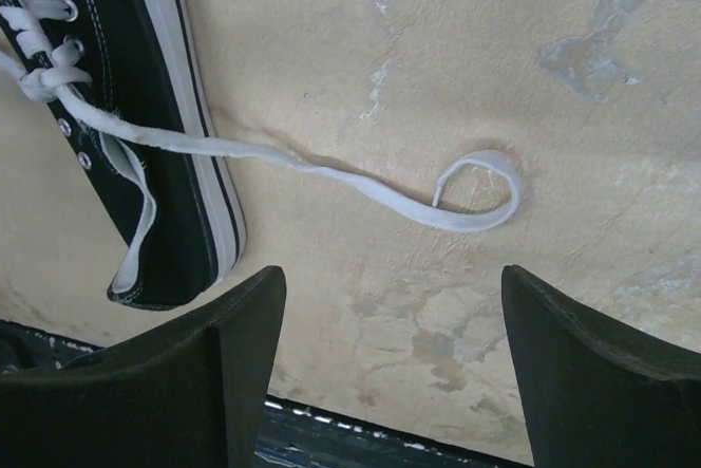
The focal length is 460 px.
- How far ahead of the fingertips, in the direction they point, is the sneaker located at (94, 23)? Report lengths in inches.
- Roughly 4in.
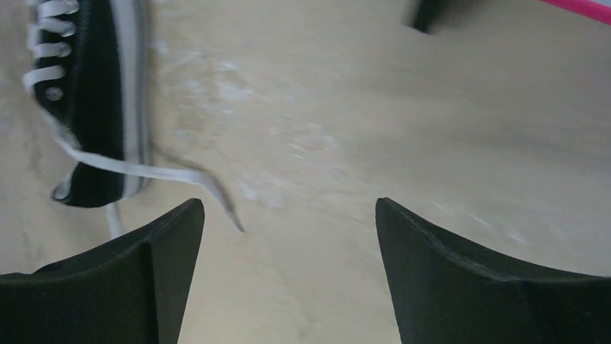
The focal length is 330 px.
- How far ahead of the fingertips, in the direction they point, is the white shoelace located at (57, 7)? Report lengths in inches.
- Roughly 6in.
